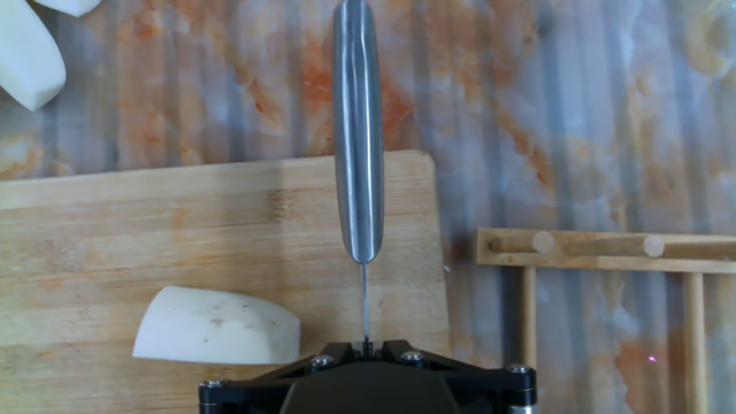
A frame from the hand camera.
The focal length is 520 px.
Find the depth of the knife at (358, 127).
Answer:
about 18 centimeters
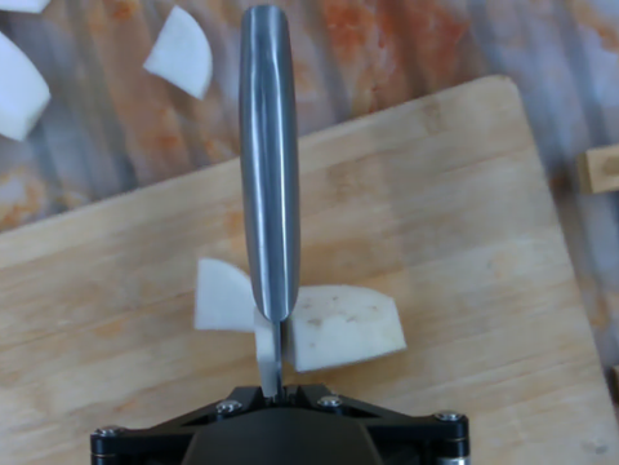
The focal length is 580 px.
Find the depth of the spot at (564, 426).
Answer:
about 29 centimeters
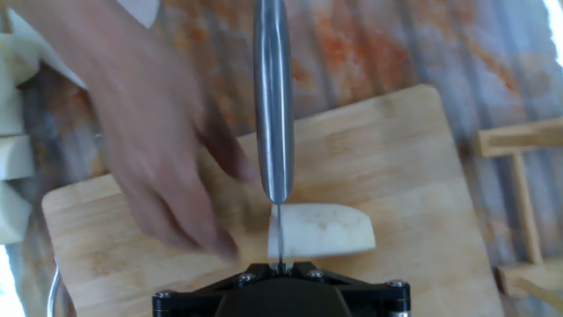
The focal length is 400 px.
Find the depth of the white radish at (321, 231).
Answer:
about 26 centimeters
